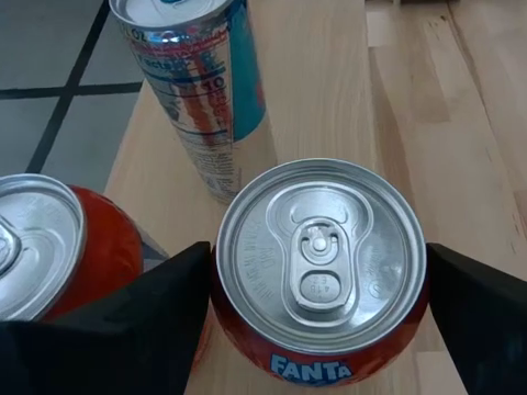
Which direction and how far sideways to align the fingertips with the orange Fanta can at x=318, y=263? left 0.4 centimetres
